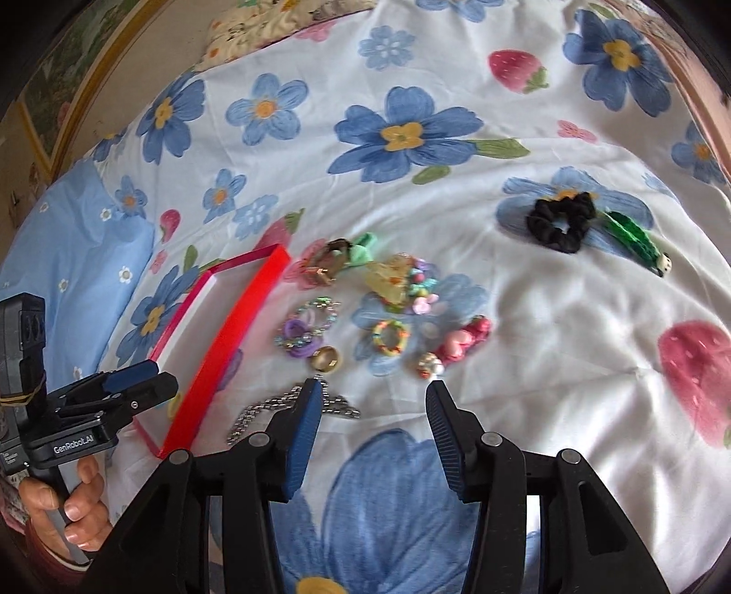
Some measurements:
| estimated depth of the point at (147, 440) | 21.8 centimetres |
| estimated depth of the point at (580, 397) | 12.3 centimetres |
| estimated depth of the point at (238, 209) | 50.5 centimetres |
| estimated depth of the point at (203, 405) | 23.3 centimetres |
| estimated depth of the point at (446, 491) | 12.5 centimetres |
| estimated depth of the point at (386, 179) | 37.6 centimetres |
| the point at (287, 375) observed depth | 22.9 centimetres |
